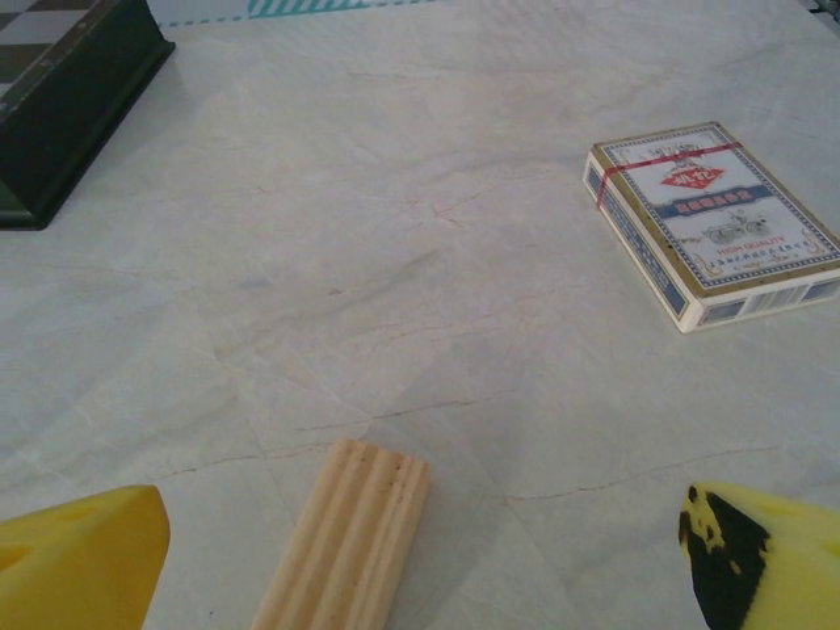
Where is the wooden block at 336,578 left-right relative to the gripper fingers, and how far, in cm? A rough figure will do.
left 2

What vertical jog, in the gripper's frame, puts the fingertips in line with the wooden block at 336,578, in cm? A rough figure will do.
down 4

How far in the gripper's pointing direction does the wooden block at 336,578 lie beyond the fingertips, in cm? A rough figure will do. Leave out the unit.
2

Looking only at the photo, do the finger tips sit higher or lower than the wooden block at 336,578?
higher

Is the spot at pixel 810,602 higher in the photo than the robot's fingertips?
no

